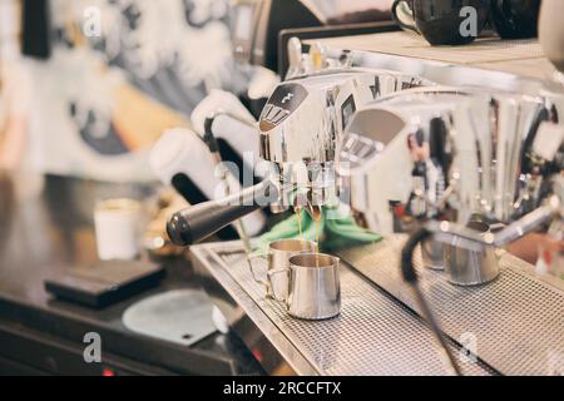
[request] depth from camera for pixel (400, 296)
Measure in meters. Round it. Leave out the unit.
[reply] 1.3
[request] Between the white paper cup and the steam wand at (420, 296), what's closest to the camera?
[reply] steam wand
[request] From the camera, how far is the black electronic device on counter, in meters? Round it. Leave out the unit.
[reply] 1.7
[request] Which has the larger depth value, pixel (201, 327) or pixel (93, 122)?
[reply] pixel (93, 122)
